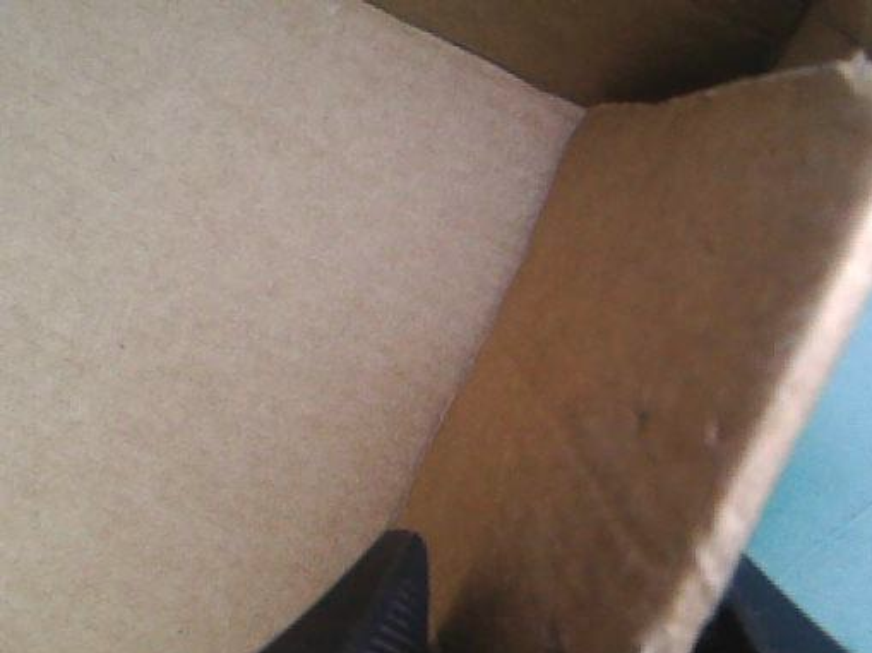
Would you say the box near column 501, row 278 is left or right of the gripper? Left for the box near column 501, row 278.
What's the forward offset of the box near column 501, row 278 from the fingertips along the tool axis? About 6.3 cm, forward only.
